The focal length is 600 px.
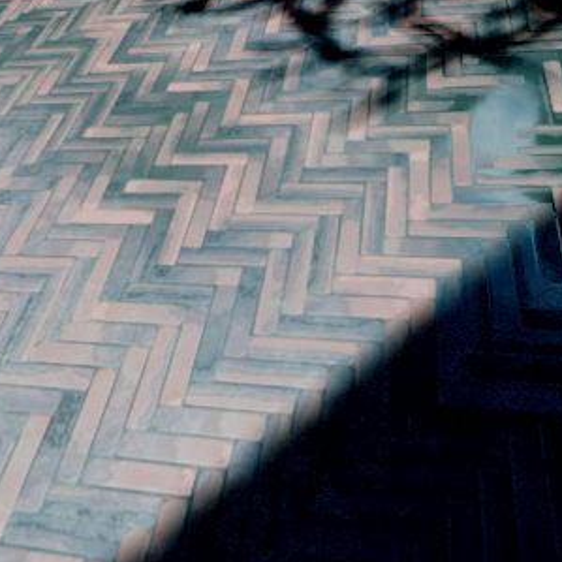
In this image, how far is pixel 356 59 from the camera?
283 centimetres

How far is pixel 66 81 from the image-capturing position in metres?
3.17

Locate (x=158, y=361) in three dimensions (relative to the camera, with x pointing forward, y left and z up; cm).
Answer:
(210, 40, -24)

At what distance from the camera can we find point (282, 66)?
2904mm

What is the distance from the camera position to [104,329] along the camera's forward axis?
2.21m

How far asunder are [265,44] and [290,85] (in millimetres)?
418

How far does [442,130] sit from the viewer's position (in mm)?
2446

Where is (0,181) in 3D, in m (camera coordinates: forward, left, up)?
(2.78, 1.29, 0.48)

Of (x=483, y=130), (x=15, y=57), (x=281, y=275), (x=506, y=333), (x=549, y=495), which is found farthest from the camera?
(x=15, y=57)

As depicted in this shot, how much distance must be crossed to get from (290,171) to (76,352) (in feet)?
3.45

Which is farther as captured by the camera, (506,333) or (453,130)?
(453,130)

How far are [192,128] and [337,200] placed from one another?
2.80 ft

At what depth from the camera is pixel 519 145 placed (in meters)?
2.32

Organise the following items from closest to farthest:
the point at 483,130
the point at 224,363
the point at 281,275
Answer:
1. the point at 224,363
2. the point at 281,275
3. the point at 483,130

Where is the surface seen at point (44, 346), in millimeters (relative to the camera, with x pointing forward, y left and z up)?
(2217, 822, -205)

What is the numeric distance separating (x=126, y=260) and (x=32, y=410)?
1.97 feet

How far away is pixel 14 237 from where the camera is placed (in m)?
2.55

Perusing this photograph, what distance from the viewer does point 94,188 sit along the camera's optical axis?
8.64 feet

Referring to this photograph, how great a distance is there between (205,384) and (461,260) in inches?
37.2

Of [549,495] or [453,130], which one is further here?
[453,130]

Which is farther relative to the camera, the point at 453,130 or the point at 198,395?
the point at 453,130

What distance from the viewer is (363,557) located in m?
1.68

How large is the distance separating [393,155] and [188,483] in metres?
1.41
